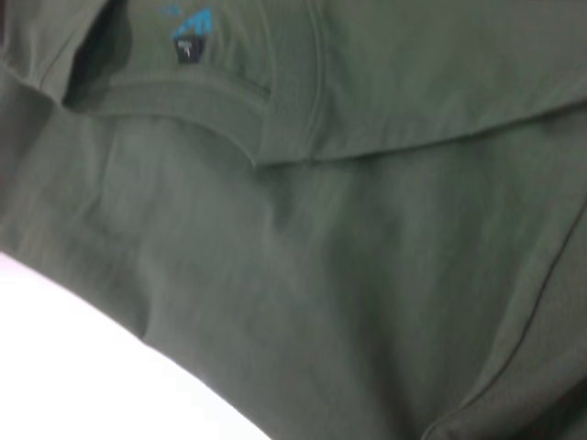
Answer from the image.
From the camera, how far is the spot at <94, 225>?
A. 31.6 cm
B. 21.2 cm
A.
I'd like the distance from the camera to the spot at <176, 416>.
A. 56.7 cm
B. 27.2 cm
B.
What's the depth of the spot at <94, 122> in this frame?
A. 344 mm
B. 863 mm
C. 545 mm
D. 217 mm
A.
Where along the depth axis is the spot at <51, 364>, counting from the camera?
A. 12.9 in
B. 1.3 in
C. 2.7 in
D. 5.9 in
A.
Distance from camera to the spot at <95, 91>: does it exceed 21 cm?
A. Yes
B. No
A.
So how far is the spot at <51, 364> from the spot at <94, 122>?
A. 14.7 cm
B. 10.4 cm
A.
